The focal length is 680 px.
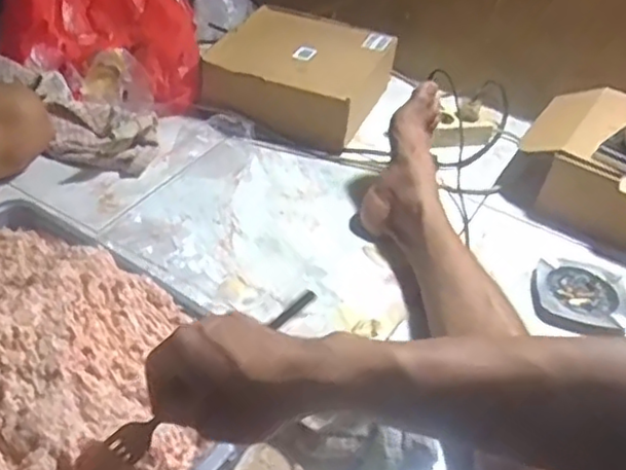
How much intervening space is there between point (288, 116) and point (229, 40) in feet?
0.756

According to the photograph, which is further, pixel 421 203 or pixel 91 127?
pixel 91 127

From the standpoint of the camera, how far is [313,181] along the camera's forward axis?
40.33 inches

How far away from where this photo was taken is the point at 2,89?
0.898 m

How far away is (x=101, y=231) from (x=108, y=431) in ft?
1.348

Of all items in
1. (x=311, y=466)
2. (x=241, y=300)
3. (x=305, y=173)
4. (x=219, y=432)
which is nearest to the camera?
(x=219, y=432)

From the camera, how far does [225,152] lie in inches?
41.92

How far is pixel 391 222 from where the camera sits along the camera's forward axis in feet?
3.031

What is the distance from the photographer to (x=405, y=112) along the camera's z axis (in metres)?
0.967

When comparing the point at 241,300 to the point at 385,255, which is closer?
the point at 241,300

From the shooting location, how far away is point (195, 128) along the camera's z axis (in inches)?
42.97

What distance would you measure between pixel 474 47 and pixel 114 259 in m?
0.811

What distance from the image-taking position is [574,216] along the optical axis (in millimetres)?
1018

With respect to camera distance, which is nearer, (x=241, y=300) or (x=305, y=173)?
(x=241, y=300)

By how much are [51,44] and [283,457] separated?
2.694 feet

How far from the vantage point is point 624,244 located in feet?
3.250

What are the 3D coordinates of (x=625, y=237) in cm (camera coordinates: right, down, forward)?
(43.1, 0.3, 98.4)

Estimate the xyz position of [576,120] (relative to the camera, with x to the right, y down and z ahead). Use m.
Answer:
(0.409, -0.178, 1.103)

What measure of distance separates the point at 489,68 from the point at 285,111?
41.4 centimetres

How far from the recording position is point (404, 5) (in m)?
1.242

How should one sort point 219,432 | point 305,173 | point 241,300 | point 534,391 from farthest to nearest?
point 305,173 > point 241,300 > point 219,432 > point 534,391

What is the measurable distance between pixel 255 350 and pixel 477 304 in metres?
0.407

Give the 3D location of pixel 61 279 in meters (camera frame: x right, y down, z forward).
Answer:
(-0.230, 0.040, 0.607)
